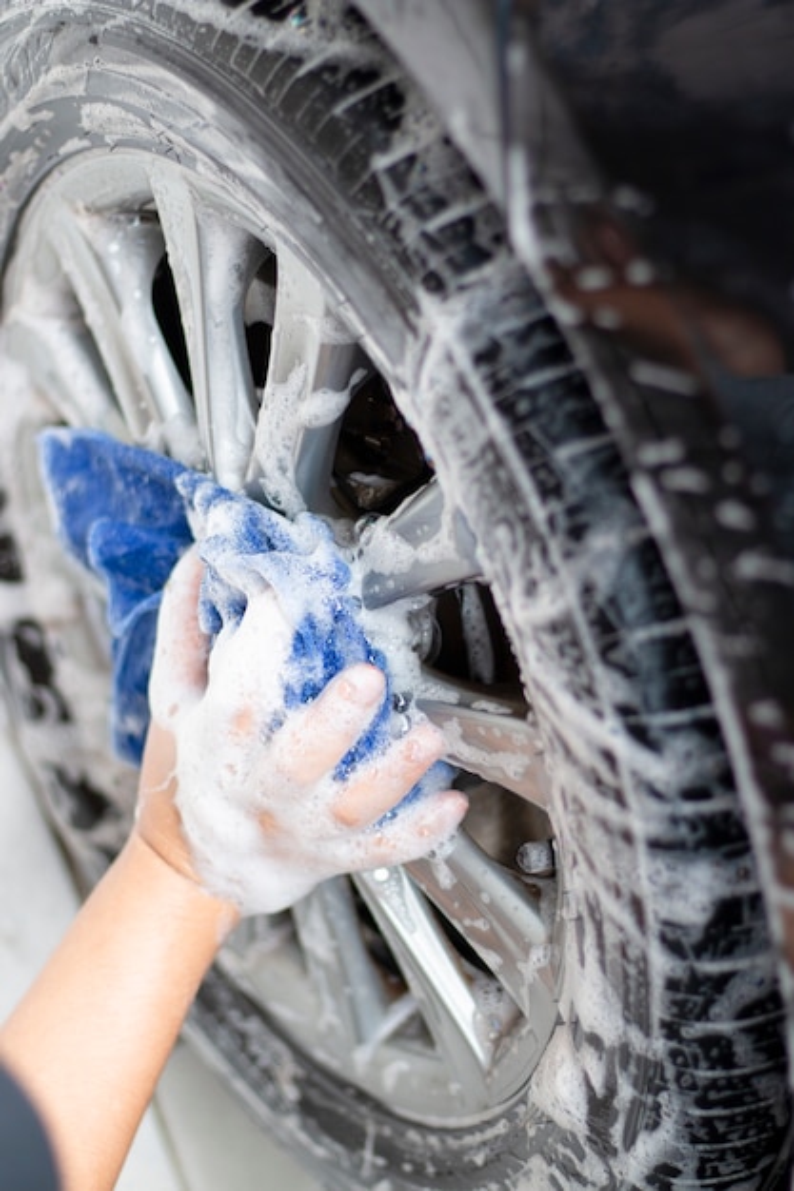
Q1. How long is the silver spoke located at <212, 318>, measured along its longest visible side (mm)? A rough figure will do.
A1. 170

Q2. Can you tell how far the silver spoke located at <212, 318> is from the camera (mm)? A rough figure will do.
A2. 1002

